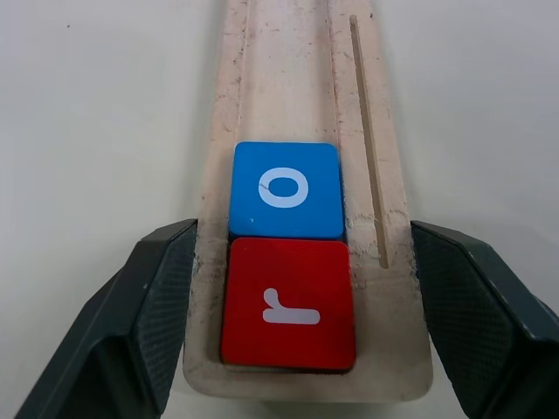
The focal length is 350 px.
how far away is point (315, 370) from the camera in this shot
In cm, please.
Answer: 8.1 centimetres
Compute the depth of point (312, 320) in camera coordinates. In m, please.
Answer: 0.083 metres
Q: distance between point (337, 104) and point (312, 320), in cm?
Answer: 7.5 centimetres
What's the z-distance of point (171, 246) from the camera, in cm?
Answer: 7.7 centimetres
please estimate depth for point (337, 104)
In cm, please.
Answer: 12.0 centimetres
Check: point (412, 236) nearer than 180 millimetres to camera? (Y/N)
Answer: Y
